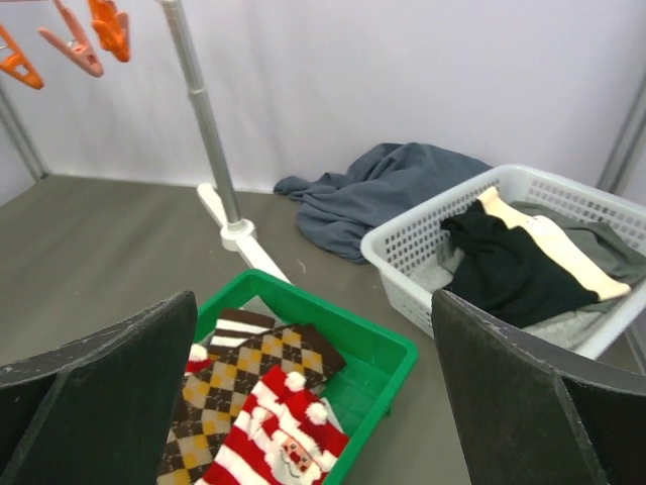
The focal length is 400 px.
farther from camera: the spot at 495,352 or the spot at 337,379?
The spot at 337,379.
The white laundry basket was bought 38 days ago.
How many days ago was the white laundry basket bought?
The white laundry basket was bought 38 days ago.
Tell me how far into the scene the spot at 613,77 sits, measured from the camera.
Approximately 57.3 cm.
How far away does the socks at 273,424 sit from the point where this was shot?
Approximately 36.7 cm.
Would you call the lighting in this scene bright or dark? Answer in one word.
Bright
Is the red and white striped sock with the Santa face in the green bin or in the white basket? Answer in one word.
Green
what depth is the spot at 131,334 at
Approximately 9.8 cm.
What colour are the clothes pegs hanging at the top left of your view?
The clothes pegs are orange.
